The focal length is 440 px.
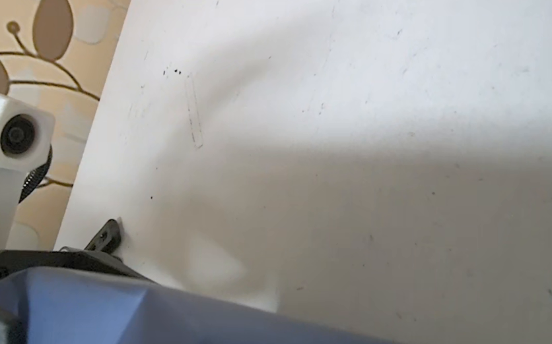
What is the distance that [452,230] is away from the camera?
0.577 feet

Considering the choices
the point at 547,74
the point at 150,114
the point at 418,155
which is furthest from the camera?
the point at 150,114

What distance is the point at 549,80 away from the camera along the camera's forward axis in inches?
6.47

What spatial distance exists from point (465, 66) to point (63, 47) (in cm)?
63.9

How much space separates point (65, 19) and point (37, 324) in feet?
2.134

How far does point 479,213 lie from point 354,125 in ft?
0.251

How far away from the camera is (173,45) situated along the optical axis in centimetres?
45.9

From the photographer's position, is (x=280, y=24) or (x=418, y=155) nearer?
(x=418, y=155)

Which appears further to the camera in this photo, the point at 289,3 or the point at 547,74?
the point at 289,3

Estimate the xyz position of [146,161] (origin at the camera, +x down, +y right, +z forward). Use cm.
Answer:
(-1.0, -12.7, 42.5)

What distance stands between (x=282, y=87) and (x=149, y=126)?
0.212 metres

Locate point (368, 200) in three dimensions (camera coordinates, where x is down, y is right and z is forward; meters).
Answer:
(0.012, 0.042, 0.209)

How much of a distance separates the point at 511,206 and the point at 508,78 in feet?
0.154

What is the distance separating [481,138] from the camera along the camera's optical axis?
0.581 ft

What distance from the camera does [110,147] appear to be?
52.5 centimetres

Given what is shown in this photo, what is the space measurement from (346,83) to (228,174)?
106mm

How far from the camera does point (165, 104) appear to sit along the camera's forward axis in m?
0.430

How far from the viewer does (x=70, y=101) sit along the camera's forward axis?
67.4 cm

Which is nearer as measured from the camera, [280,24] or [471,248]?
[471,248]

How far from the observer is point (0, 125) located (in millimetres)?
200

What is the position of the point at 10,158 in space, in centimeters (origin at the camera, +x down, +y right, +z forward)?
(-0.7, -13.2, 20.8)

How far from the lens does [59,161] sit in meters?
0.672

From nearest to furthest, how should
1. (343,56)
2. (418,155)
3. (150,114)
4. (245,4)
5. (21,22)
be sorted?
(418,155), (343,56), (245,4), (150,114), (21,22)
